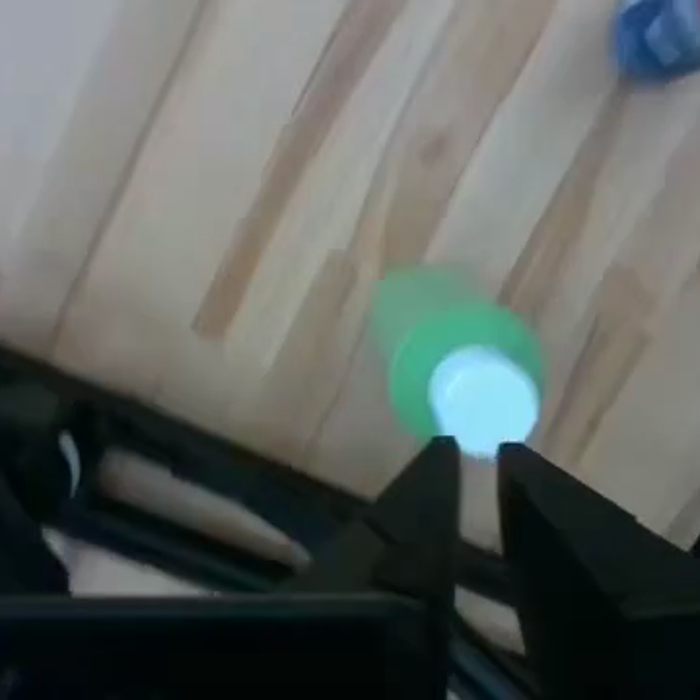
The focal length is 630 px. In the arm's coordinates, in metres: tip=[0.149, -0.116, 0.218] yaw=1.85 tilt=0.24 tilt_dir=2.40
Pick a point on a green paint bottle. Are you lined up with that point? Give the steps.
Green paint bottle: pixel (461, 349)
Going straight down, the gripper lands at: (354, 299)
Gap right in the image ≈ 0.018 m
Gap up in the image ≈ 0.004 m
Image right, in the arm's axes = (cos(yaw), sin(yaw)) = (cos(1.85), sin(1.85)) = (-0.276, 0.961)
Image up, in the arm's axes = (-sin(yaw), cos(yaw)) = (-0.961, -0.276)
Move = gap right × image right + gap up × image up = 0.018 × (-0.276, 0.961) + 0.004 × (-0.961, -0.276) = (-0.009, 0.016) m
Goal = tip + move = (0.149, -0.116) + (-0.009, 0.016) = (0.140, -0.100) m
Distance to move = √((-0.009)² + 0.016²) = 0.018 m
Lined up (within 0.02 m)? 0.018 < 0.02, so yes
